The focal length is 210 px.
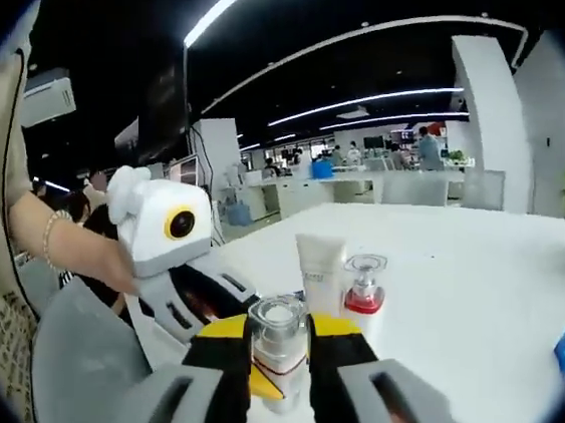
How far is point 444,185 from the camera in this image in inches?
34.72

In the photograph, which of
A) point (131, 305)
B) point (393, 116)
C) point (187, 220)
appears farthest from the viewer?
point (393, 116)

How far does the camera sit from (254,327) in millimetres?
103

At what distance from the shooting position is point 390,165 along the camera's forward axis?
3.504 metres

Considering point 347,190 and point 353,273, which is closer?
point 353,273

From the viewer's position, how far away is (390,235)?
63.7 centimetres

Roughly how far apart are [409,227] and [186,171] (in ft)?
2.932

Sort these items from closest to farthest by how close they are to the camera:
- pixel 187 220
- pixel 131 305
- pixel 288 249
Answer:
1. pixel 187 220
2. pixel 131 305
3. pixel 288 249

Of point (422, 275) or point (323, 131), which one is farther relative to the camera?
point (323, 131)

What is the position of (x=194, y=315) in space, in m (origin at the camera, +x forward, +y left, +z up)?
(0.128, 0.063, -0.074)

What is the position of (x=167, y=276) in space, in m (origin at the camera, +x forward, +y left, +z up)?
(0.143, 0.091, -0.050)

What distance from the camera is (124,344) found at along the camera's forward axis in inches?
10.20

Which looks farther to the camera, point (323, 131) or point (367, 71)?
point (323, 131)

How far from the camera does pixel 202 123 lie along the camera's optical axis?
4352mm

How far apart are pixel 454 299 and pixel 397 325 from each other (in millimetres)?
139

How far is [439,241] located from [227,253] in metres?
0.709

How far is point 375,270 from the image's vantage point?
17.4 centimetres

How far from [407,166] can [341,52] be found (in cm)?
250.5

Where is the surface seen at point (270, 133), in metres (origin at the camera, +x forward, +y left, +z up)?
(5.660, 0.335, 2.192)

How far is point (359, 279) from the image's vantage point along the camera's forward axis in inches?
7.30

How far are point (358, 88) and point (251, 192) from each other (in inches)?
125.77

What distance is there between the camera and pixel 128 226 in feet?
0.416

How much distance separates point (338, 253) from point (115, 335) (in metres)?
0.436
